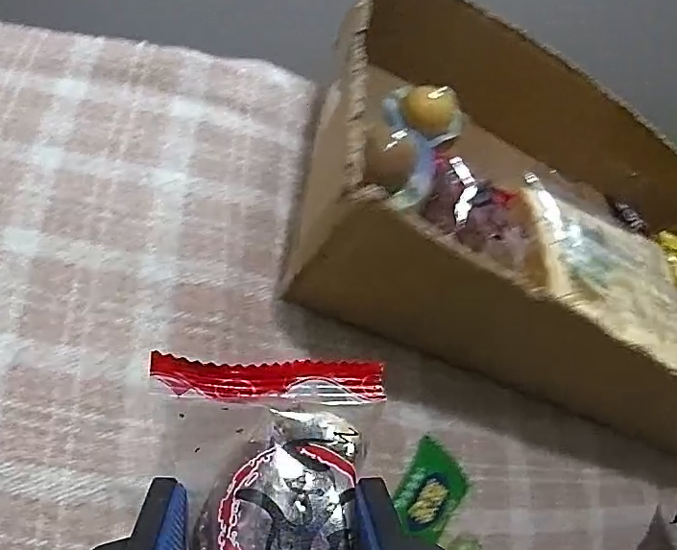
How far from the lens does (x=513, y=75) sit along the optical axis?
0.968 feet

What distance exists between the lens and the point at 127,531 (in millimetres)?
144

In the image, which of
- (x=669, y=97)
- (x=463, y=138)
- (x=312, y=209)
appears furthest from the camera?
(x=669, y=97)

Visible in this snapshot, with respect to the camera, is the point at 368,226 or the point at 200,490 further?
the point at 368,226

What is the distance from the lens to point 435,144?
273 mm

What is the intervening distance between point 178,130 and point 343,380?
137mm

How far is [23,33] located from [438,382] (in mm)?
225

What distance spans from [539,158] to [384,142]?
0.470 feet

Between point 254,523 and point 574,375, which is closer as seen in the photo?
point 254,523

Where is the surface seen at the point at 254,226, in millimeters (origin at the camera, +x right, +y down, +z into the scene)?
(-30, -18, 216)

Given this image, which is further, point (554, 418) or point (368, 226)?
point (554, 418)

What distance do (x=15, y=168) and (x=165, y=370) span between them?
10.9 cm

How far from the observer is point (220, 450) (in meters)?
0.119

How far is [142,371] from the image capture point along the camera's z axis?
0.557ft

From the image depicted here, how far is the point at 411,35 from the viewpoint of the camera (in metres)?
0.283

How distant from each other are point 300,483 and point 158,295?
9.7 centimetres

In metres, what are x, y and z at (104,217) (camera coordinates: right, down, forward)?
(-0.079, -0.021, 0.190)

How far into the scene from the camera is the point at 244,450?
0.385 ft

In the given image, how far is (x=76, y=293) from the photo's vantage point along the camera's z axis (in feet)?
0.565

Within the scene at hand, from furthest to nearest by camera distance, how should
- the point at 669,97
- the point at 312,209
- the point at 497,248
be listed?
the point at 669,97 → the point at 497,248 → the point at 312,209

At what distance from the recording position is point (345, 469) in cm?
11.5

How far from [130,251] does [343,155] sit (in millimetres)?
77

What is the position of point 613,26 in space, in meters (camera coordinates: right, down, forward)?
(0.383, -0.348, 0.702)
